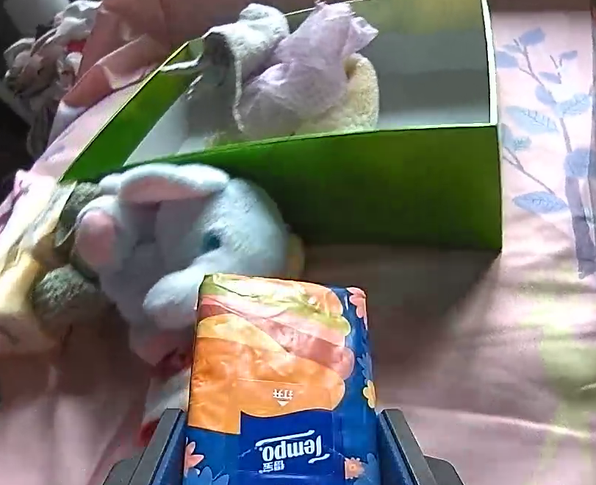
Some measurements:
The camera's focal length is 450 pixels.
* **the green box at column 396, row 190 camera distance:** 8.0 inches.
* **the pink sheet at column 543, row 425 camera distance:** 5.6 inches.
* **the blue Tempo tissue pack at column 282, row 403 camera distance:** 4.2 inches.
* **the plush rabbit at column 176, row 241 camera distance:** 7.8 inches.
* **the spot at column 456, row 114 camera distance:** 11.8 inches.
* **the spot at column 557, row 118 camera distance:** 10.5 inches.
